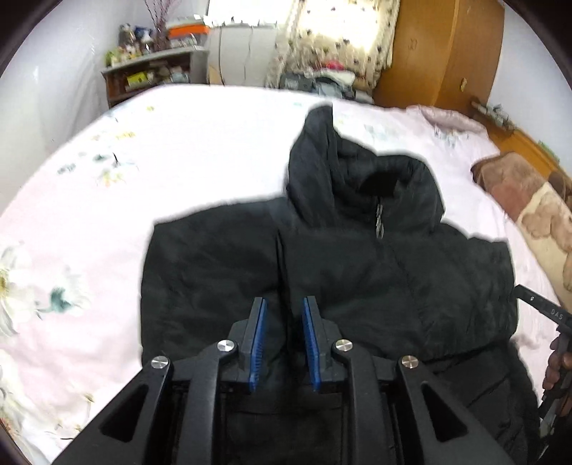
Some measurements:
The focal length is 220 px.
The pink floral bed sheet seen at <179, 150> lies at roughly 34.6 centimeters from the camera.
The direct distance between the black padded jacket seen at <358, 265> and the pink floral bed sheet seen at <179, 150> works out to 35.8 centimeters.
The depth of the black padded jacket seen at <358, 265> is 17.6 centimeters.
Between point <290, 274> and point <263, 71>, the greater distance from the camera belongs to point <263, 71>.
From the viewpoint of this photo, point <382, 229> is 25.3 centimeters away.
